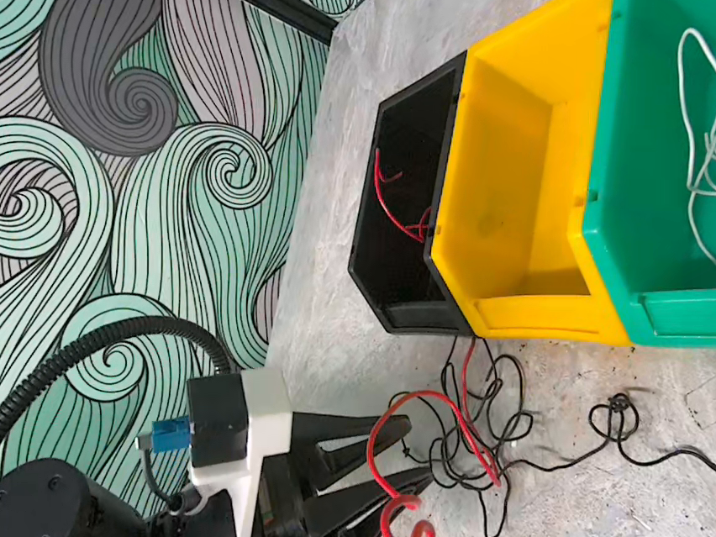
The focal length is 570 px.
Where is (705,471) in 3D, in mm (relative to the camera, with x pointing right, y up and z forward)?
(168, -92, 254)

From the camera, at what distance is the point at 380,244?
47.9 cm

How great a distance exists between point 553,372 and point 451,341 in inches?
4.34

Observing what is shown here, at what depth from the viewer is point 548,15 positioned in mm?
326

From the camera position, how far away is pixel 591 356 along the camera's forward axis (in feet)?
1.080

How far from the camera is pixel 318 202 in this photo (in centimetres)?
78.1

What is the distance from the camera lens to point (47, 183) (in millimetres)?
771

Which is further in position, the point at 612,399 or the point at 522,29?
the point at 522,29

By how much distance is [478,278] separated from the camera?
0.370m

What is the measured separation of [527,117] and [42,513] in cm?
36.0

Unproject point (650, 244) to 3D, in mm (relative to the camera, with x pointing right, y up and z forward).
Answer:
(143, 10, 265)

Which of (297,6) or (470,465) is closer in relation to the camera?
(470,465)

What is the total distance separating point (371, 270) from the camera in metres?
0.473

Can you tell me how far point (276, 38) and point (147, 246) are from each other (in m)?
0.372

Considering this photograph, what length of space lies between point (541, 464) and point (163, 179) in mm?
671

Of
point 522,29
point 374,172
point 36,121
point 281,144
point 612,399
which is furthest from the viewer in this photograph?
point 281,144

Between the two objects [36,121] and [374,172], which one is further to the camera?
[36,121]

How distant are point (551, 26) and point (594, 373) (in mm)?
194

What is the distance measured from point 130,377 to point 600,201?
2.320 feet

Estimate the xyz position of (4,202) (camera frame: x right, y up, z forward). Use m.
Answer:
(-0.431, 0.073, 0.749)

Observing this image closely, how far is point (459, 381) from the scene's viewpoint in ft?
1.412

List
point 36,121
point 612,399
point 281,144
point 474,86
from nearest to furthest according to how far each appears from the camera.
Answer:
1. point 612,399
2. point 474,86
3. point 36,121
4. point 281,144

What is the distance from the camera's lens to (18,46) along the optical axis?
0.769m
